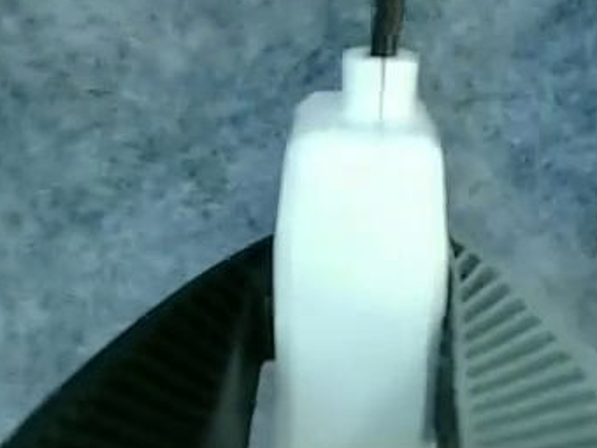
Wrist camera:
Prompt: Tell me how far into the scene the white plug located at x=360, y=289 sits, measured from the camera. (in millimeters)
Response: 108 mm or so.

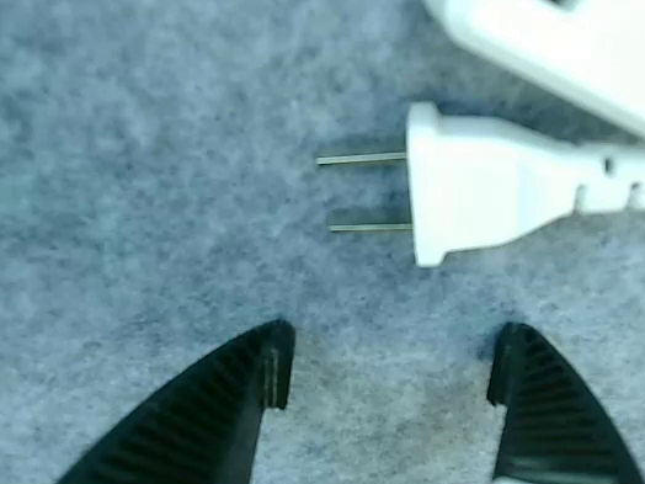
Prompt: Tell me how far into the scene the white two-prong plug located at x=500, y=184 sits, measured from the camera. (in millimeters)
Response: 87 mm or so.

